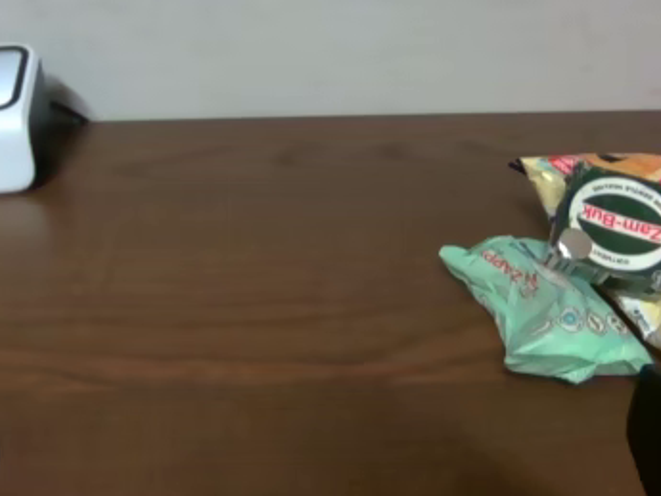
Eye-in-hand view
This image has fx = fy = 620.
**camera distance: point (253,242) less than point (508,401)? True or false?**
False.

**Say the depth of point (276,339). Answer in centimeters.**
The camera is separated from point (276,339) by 35.4 cm.

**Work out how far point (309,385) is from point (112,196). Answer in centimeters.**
As the crow flies, point (309,385) to point (112,196) is 25.4 cm.

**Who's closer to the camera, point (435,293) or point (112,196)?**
Of point (435,293) and point (112,196), the one in front from the camera's view is point (435,293).

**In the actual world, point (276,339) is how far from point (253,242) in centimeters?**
The segment joining point (276,339) and point (253,242) has a length of 10.0 cm.

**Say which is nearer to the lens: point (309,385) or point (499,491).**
In the comparison between point (309,385) and point (499,491), the closer to the camera is point (499,491).

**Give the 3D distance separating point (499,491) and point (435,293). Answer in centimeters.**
distance from point (499,491) to point (435,293) is roughly 13.6 cm

